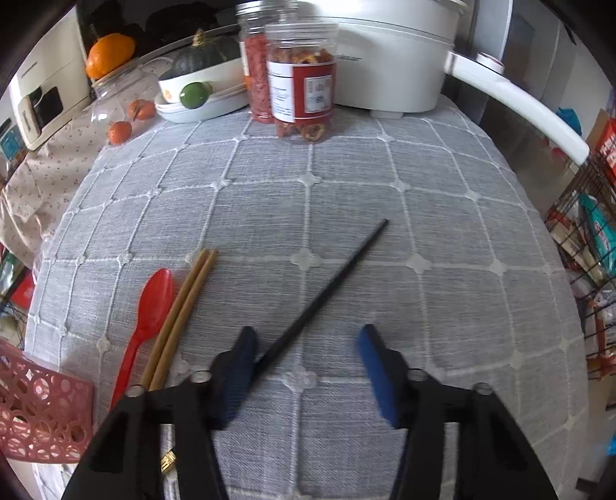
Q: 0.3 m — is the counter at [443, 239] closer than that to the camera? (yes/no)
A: yes
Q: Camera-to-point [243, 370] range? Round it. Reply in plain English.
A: From the look of it, point [243, 370] is 0.09 m from the camera.
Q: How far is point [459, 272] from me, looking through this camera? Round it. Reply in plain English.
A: In camera coordinates, point [459, 272] has a depth of 0.14 m.
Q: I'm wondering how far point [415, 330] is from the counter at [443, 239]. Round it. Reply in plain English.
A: distance from the counter at [443, 239] to point [415, 330] is roughly 0.07 m
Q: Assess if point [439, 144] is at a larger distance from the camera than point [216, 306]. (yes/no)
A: yes
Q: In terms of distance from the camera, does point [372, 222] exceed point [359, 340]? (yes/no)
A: yes
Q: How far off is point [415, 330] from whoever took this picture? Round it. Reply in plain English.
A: The camera is separated from point [415, 330] by 0.12 m.
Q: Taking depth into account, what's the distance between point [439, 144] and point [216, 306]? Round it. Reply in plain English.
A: Point [439, 144] and point [216, 306] sit about 0.26 m from each other.
